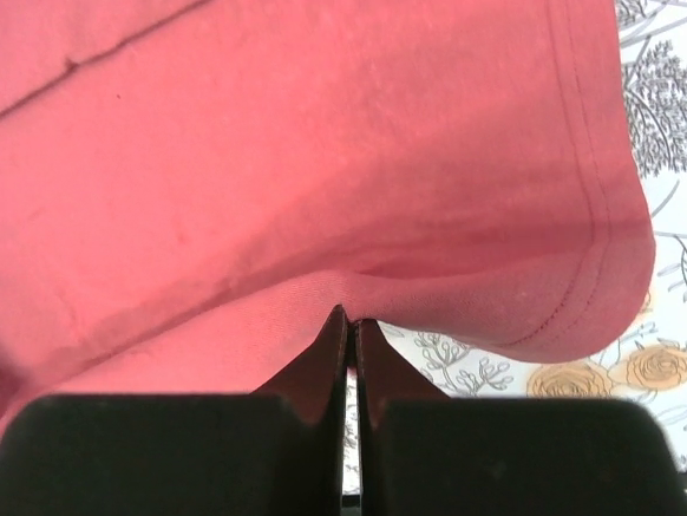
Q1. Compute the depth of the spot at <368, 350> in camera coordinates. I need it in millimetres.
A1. 104 millimetres

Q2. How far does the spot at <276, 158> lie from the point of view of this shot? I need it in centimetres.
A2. 21 centimetres

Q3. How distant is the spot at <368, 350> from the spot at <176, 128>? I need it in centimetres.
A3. 16 centimetres

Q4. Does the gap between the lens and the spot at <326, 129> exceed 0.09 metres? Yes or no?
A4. Yes

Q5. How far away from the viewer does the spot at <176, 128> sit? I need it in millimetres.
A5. 213 millimetres

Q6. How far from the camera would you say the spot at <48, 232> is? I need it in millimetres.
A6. 265 millimetres

